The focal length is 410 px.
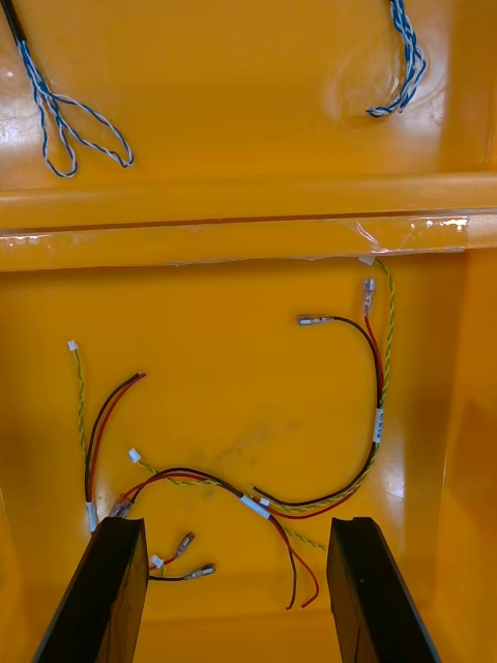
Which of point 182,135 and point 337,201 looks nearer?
point 337,201

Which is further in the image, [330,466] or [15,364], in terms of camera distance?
[330,466]

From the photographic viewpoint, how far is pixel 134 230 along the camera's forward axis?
0.546ft

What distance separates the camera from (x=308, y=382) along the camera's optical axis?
0.257m

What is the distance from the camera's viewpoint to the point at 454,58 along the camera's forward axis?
0.698 feet

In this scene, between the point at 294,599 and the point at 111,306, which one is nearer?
the point at 111,306

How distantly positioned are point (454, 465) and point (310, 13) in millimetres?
280

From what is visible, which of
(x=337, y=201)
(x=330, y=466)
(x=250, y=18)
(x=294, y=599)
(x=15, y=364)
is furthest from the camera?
(x=294, y=599)

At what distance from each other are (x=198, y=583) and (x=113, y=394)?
15.7 cm

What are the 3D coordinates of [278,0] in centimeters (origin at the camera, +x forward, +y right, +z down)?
(20.2, 1.9, -16.5)

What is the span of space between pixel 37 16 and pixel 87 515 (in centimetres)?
29.0

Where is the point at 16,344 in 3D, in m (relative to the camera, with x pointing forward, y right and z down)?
(0.242, -0.133, 0.008)

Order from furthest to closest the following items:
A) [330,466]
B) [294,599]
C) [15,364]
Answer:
[294,599]
[330,466]
[15,364]

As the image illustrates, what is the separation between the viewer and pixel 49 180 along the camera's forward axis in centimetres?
21.9

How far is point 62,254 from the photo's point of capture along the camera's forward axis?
0.549 ft

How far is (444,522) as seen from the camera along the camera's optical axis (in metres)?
0.285

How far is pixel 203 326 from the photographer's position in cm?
24.4

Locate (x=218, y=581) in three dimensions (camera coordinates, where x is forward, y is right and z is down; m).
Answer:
(0.294, -0.015, 0.182)

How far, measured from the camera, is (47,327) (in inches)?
9.45

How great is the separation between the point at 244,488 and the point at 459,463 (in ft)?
0.466

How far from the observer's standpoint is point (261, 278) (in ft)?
0.783

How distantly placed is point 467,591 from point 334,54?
0.332m

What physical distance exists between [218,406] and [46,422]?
10.9 cm
